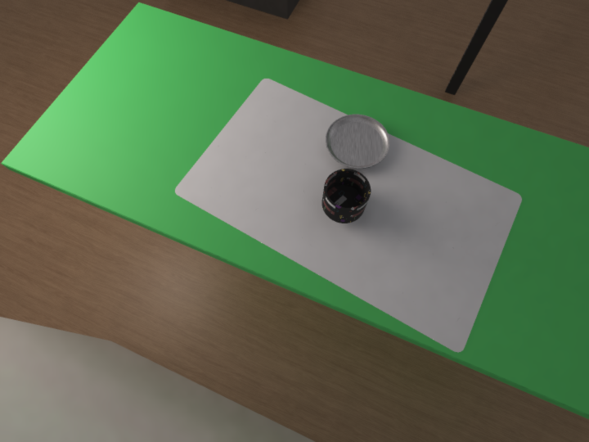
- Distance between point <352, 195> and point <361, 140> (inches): 5 inches
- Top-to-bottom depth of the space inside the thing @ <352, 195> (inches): 2 inches
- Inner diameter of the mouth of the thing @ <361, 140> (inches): 5 inches
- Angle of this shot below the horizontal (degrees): 67 deg
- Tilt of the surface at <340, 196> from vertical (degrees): 90 deg
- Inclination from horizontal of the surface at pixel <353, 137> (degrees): 0 deg
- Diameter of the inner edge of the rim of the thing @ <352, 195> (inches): 3 inches
